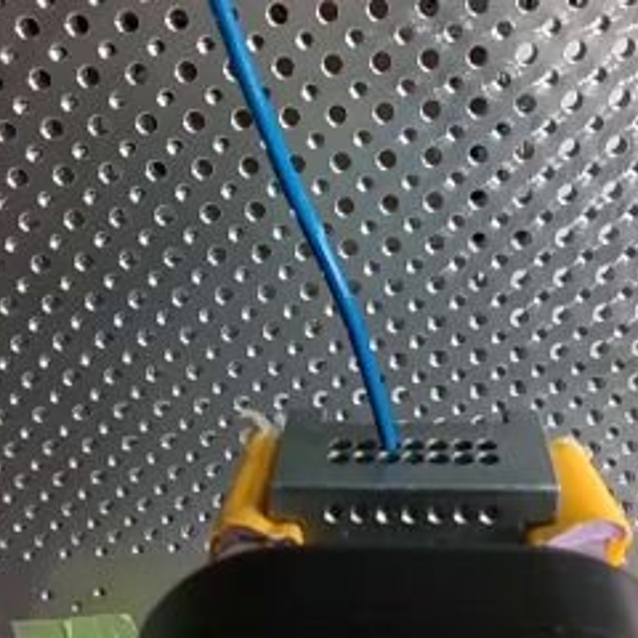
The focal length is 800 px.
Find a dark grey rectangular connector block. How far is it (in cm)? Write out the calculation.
Pixel: (461, 487)
Edges: (272, 478), (554, 478)
Span in pixels = 554 - 272 = 282 px
Real span ~ 4.0 cm
Depth = focal length * real span / span in pixels = 800 * 4.0 / 282 = 11.3 cm
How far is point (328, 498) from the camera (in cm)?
11.2
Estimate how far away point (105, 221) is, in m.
0.358
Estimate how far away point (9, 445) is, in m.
0.414
